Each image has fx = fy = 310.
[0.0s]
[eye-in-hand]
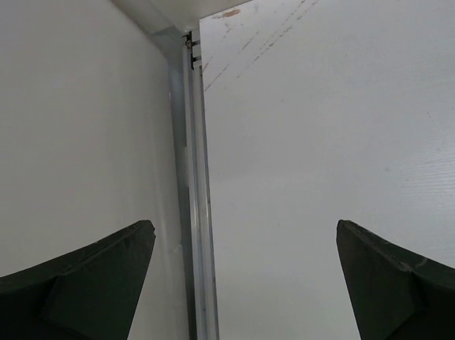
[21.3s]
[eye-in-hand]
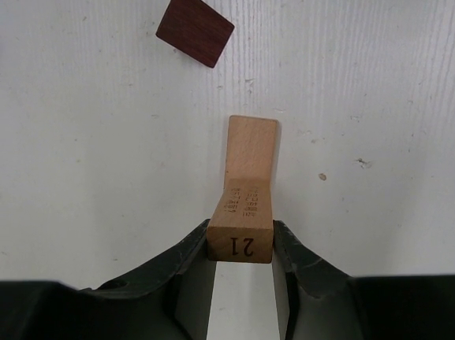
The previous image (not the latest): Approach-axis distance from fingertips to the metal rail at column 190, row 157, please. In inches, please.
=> 12 in along the approach axis.
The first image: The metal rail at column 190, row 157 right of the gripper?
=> No
